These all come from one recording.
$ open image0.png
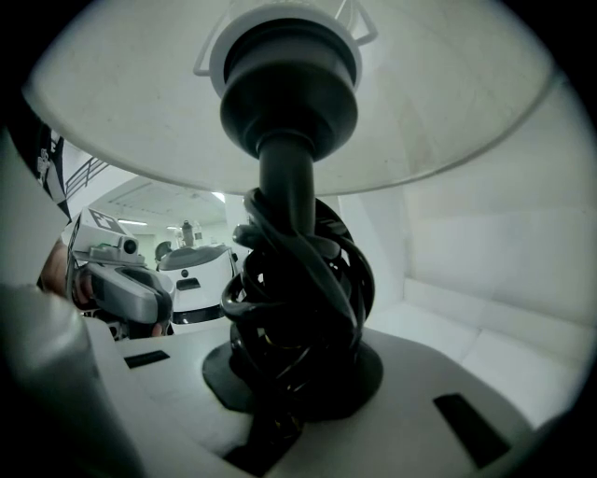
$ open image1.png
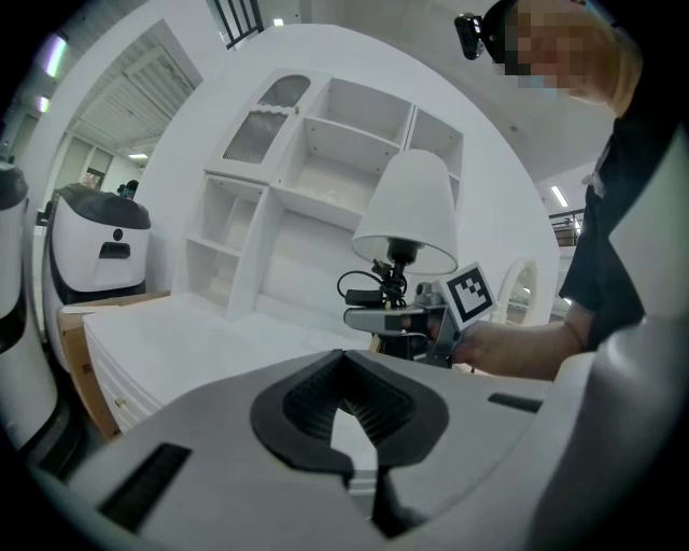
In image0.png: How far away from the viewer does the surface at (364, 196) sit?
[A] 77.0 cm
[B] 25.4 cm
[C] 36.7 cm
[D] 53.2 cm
C
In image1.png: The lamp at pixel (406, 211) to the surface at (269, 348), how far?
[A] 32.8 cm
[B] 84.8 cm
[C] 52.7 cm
C
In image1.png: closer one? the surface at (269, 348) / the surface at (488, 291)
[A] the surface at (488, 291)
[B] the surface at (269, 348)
A
